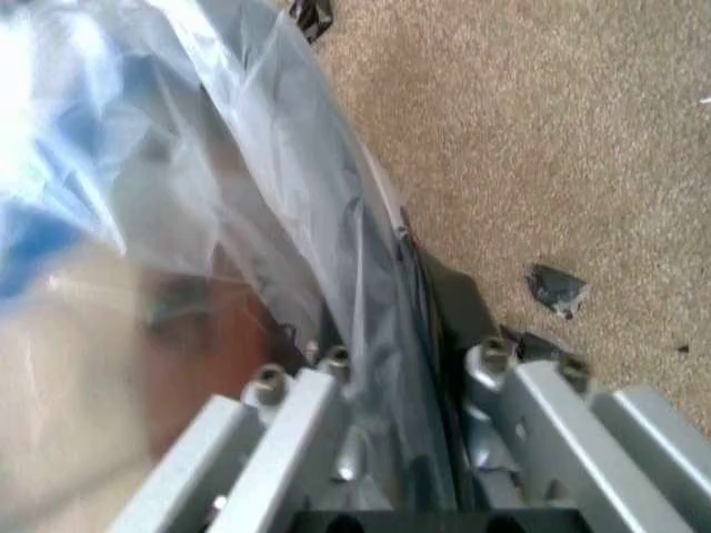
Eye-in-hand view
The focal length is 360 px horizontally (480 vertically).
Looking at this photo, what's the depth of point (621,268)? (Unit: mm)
The z-distance from the camera to point (621,268) is 265 mm.
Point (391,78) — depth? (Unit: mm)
The camera sees point (391,78) at a depth of 345 mm.
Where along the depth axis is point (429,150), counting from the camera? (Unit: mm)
The z-distance from the camera to point (429,150) is 329 mm.
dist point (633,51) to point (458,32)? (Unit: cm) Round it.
As the crow flies, point (633,51) to point (458,32) is 13 cm.
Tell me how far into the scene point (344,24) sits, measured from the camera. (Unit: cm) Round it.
The range from the camera to point (344,24) is 37 cm.
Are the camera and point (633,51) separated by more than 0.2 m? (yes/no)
yes
